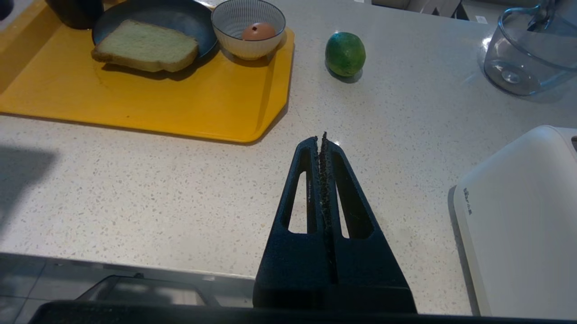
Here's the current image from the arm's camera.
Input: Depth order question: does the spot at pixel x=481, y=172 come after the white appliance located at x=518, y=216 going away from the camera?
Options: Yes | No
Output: Yes
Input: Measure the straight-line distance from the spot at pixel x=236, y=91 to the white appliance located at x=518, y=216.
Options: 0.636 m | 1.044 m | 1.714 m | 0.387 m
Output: 0.387 m
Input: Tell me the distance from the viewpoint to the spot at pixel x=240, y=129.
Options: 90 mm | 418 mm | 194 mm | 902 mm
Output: 418 mm
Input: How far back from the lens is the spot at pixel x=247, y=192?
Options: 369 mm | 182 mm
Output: 369 mm
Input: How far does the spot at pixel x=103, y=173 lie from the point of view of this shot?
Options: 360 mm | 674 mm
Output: 360 mm
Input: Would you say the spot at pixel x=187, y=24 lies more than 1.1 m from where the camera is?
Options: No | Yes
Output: No
